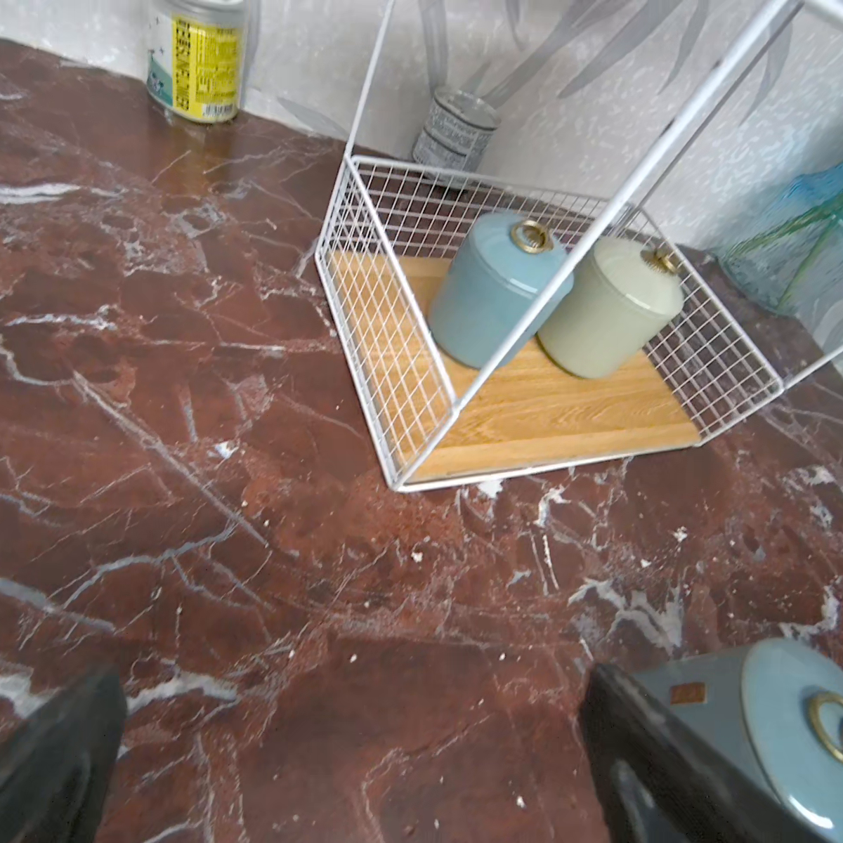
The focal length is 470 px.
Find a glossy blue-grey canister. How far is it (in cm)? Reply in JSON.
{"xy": [512, 256], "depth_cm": 29.0}
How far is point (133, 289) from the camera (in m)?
0.306
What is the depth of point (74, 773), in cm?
8.0
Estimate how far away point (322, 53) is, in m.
0.463
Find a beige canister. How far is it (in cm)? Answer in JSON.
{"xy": [624, 300], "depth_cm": 32.1}
